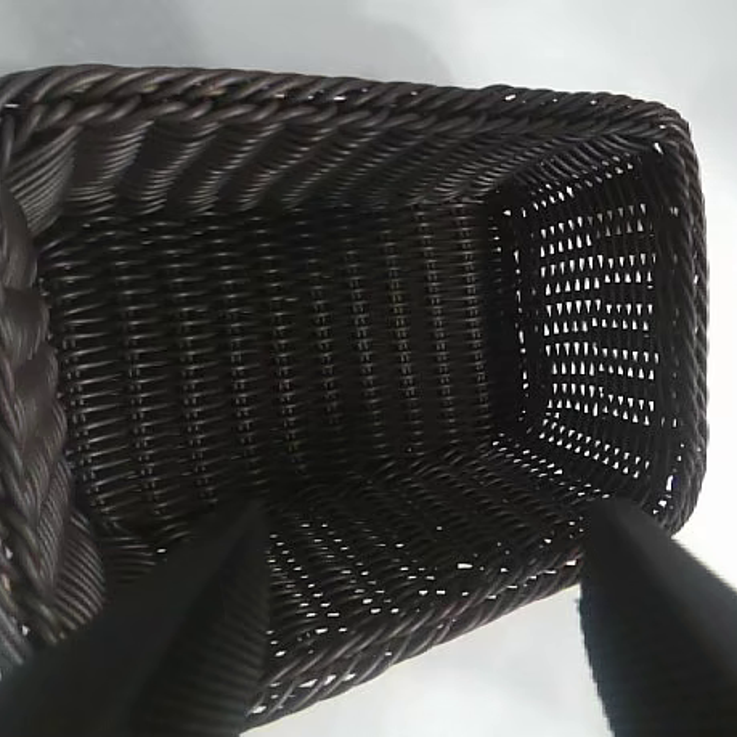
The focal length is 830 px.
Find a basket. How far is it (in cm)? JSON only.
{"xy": [310, 354], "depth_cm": 35.8}
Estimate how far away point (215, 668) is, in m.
0.093
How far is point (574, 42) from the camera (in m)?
0.447
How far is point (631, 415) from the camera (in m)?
0.385
